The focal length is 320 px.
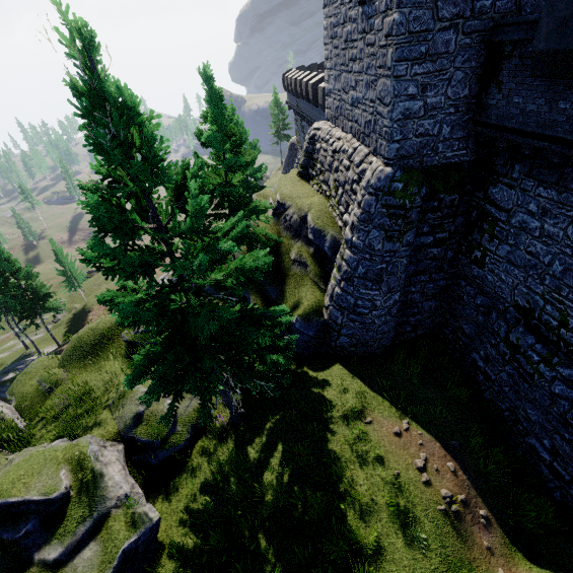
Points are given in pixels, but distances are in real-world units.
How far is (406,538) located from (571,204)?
34.2ft

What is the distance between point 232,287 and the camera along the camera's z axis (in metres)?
8.88

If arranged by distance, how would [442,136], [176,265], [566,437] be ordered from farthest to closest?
[442,136], [566,437], [176,265]

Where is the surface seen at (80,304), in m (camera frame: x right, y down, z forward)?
(-31.91, 2.90, 49.95)

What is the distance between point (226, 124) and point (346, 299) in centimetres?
941

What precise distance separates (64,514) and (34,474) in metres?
1.70

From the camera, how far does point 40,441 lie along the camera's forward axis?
12.9 metres

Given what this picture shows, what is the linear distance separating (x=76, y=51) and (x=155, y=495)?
13.0 meters

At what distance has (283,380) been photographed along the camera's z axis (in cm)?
1078

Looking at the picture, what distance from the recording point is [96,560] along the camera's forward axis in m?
8.78

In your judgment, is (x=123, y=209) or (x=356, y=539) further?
(x=356, y=539)

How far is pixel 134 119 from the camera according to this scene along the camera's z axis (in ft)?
21.2

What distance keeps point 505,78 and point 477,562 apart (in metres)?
13.8

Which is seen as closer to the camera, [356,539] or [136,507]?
[356,539]

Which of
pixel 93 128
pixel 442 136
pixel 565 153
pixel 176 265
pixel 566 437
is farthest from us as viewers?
pixel 442 136

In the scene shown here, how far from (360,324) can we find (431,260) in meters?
4.07

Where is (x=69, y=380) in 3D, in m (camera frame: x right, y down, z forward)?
(-10.43, 4.55, 15.33)

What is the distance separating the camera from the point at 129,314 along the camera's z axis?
22.5 ft

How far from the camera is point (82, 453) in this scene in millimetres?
10555

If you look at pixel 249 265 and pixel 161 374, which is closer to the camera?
pixel 161 374

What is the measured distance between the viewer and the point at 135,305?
9293 mm

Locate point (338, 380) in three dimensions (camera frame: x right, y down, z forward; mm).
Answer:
(2215, 4064, 13787)

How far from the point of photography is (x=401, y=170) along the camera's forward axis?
12.0 m
